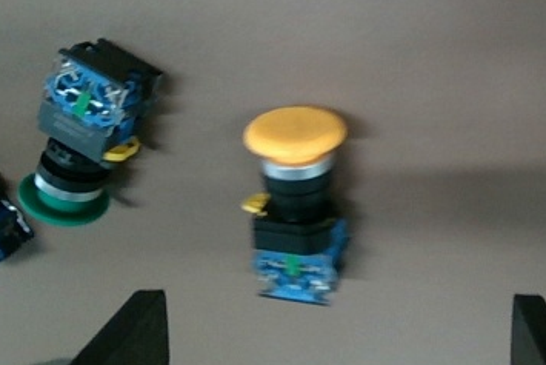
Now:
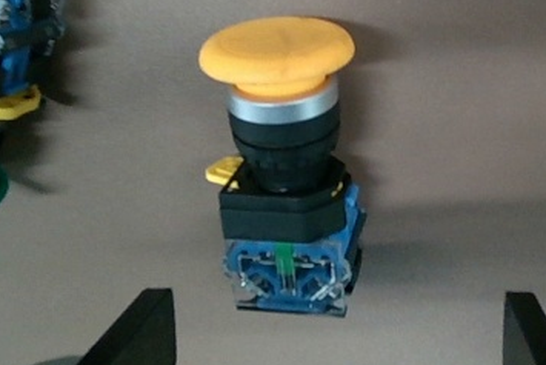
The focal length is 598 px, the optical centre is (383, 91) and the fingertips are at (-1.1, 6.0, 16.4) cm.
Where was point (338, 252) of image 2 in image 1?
[326, 262]
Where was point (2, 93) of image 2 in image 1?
[117, 143]
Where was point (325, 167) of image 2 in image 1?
[321, 206]
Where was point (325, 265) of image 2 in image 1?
[317, 270]
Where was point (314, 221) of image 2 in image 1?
[311, 241]
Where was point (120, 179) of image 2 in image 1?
[185, 201]
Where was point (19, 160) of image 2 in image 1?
[116, 183]
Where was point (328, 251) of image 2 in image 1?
[319, 262]
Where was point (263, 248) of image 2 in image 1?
[278, 257]
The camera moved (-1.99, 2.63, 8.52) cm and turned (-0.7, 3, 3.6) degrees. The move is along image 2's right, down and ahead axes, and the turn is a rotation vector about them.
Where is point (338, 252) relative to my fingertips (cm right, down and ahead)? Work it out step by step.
Same point in image 1: (326, 262)
Lens distortion: small
With the camera's turn undone = (326, 262) rotated by (0.7, -3, -3.6) degrees = (305, 259)
Shift in x = 305 − 338 = -33 px
Pixels from centre = 305 − 383 = -78 px
Depth = (focal length × move right − pixels from centre × move ahead) ÷ shift = (598 × (-1.99) − (-78) × 8.52) ÷ (-33) = (-1190.02 − (-664.56)) ÷ (-33) = -525.46 ÷ (-33) = 15.9 cm
Right of the camera = (x − centre x) × depth ÷ focal length = (338 − 383) × 15.9 ÷ 598 = -1.2 cm
Down from the camera = (y − centre y) × depth ÷ focal length = (252 − 91) × 15.9 ÷ 598 = 4.3 cm
Offset = (right, down, depth) − fingertips = (-1.2, 4.3, 15.9) − (-1.1, 6.0, 16.4) = (-0.1, -1.7, -0.5) cm
Would the fingertips close on that exact spot? maybe
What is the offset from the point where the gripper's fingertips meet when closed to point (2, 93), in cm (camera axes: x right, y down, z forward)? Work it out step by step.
Same point in image 1: (117, 143)
Lens distortion: small
With the camera's turn undone = (117, 143) rotated by (0.7, -3, -3.6) degrees = (83, 155)
Shift in x = 83 − 2 = 81 px
Pixels from centre = 83 − 383 = -300 px
Depth = (focal length × move right − pixels from centre × move ahead) ÷ shift = (598 × (-1.99) − (-300) × 8.52) ÷ 81 = (-1190.02 − (-2556)) ÷ 81 = 1365.98 ÷ 81 = 16.9 cm
Right of the camera = (x − centre x) × depth ÷ focal length = (2 − 383) × 16.9 ÷ 598 = -10.8 cm
Down from the camera = (y − centre y) × depth ÷ focal length = (93 − 91) × 16.9 ÷ 598 = 0.1 cm
Offset = (right, down, depth) − fingertips = (-10.8, 0.1, 16.9) − (-1.1, 6.0, 16.4) = (-9.7, -5.9, 0.5) cm
Would the fingertips close on that exact spot? no
